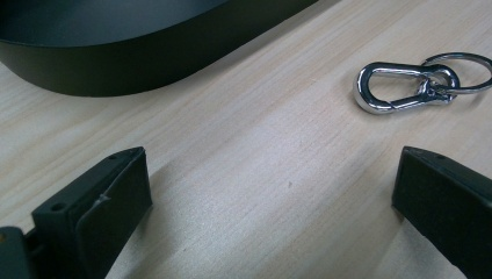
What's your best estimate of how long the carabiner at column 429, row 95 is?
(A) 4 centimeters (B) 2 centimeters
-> A
